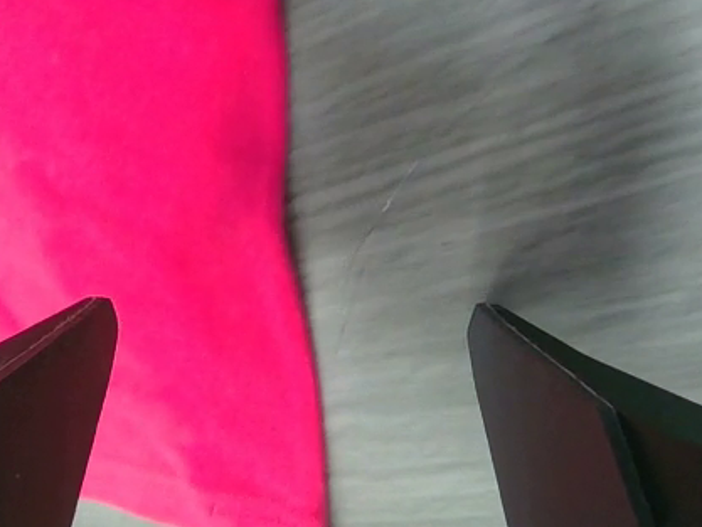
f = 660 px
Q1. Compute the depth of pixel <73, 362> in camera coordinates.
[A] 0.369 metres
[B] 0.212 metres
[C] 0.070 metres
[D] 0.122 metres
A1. [D]

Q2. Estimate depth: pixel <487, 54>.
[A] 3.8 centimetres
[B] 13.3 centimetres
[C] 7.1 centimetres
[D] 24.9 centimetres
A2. [B]

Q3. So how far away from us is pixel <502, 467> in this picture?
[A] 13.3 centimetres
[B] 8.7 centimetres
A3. [A]

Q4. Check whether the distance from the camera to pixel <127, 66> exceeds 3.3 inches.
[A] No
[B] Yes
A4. [B]

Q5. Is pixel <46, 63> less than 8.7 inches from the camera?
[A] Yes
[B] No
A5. [A]

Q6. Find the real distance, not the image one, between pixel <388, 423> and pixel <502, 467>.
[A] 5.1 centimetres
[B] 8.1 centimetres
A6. [A]

